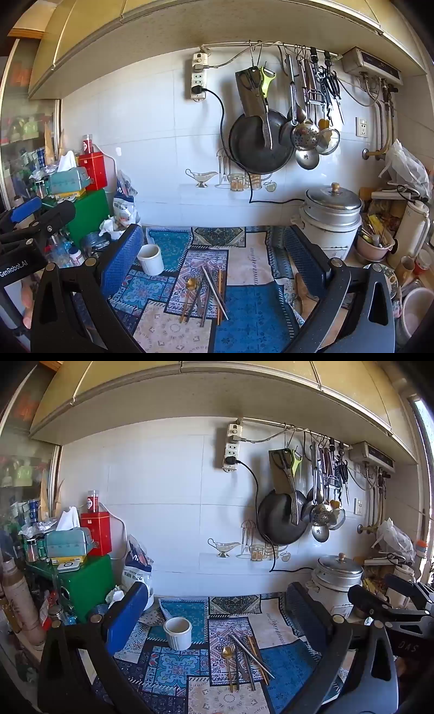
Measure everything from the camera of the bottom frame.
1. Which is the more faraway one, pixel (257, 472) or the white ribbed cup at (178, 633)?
Pixel (257, 472).
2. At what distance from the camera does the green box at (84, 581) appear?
Roughly 44.2 cm from the viewpoint.
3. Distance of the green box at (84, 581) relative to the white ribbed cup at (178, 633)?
roughly 38.4 cm
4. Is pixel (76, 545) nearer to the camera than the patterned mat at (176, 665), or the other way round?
Closer: the patterned mat at (176, 665)
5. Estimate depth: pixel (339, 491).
Approximately 54.8 cm.
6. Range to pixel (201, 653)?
Maybe 45.5 cm.
